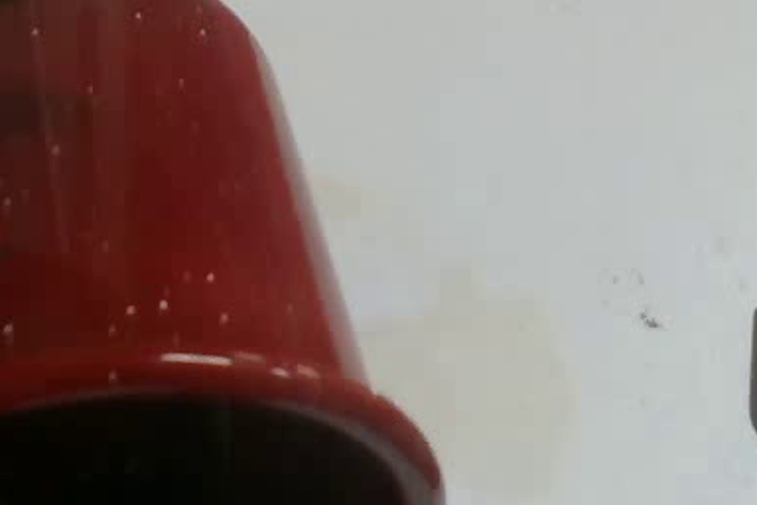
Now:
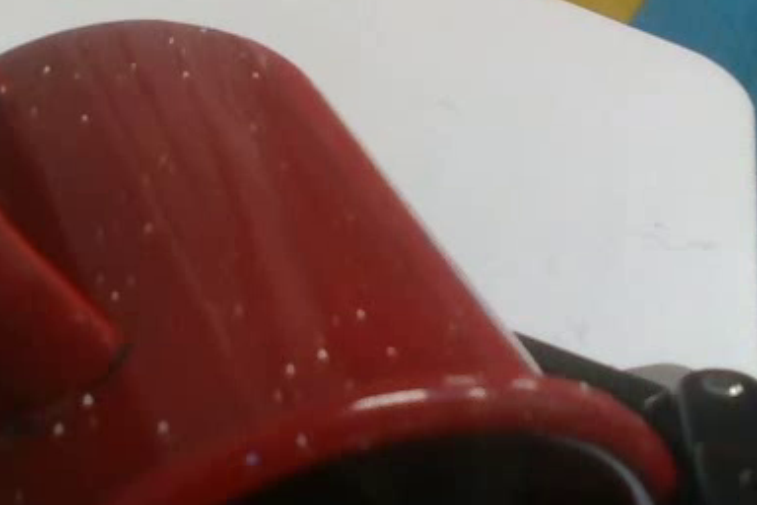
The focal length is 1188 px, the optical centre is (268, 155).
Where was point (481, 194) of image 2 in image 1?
[608, 101]
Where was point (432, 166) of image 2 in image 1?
[556, 70]
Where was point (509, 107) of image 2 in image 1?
[630, 15]
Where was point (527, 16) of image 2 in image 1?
out of view
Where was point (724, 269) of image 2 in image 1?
out of view
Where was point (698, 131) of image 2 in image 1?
out of view
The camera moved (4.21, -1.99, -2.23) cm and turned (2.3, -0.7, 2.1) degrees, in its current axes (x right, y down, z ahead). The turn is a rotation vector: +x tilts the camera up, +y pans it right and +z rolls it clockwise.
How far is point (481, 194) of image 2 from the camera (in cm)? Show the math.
In image 1: (608, 101)
Lens distortion: small
Corrected for the turn = (608, 101) rotated by (-2.3, 0.7, -2.1) degrees = (622, 136)
Parallax in x = 622 - 481 = 141 px
Pixels from centre = 622 - 268 = 354 px
Depth = (focal length × move right - pixels from centre × move ahead) / parallax = (1188 × 4.21 - 354 × (-2.23)) / 141 = (5001.48 - (-789.42)) / 141 = 5790.9 / 141 = 41.1 cm
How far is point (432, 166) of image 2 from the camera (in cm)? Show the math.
In image 1: (556, 70)
Lens distortion: small
Corrected for the turn = (556, 70) rotated by (-2.3, 0.7, -2.1) degrees = (568, 107)
Parallax in x = 568 - 432 = 136 px
Pixels from centre = 568 - 268 = 300 px
Depth = (focal length × move right - pixels from centre × move ahead) / parallax = (1188 × 4.21 - 300 × (-2.23)) / 136 = (5001.48 - (-669)) / 136 = 5670.48 / 136 = 41.7 cm
